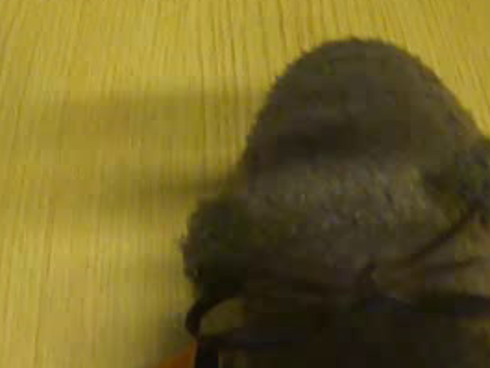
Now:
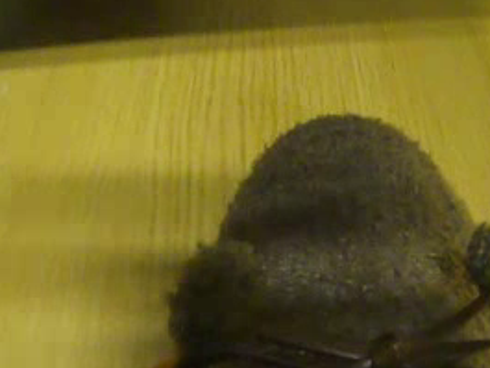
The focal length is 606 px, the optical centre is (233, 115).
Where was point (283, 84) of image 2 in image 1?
out of view
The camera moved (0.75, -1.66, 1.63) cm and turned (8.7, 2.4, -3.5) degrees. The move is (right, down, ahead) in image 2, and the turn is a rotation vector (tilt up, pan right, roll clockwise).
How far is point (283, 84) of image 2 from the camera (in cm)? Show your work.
Same point in image 1: out of view, so can't triangulate
Estimated depth ≈ 26.8 cm
